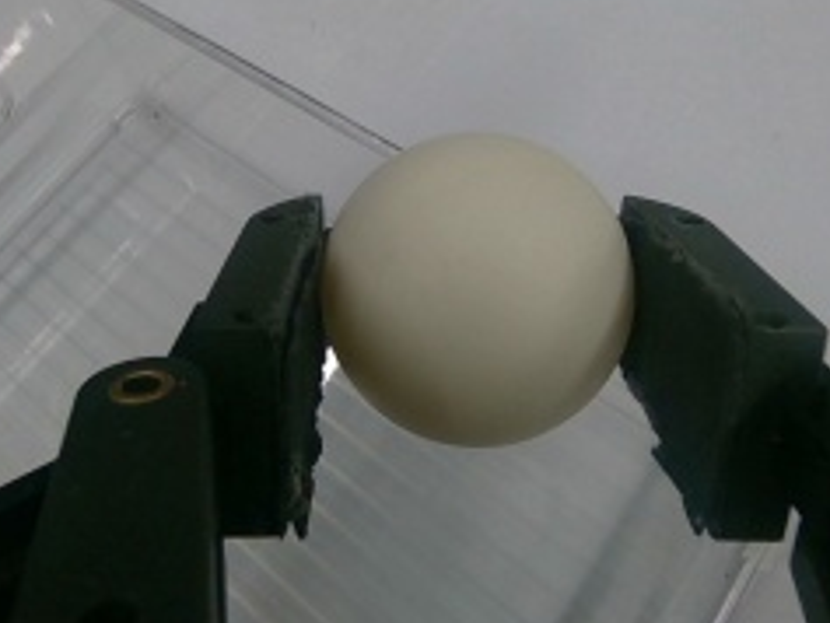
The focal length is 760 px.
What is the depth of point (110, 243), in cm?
27.1
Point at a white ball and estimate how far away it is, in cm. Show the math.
Pixel: (474, 257)
Edges: (323, 288), (632, 288)
Size in pixels = 632 - 323 = 309 px
True size ~ 3.8 cm
Distance from the camera = focal length * true size / size in pixels = 760 * 3.8 / 309 = 9.3 cm
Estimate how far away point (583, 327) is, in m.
0.087
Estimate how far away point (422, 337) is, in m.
0.086
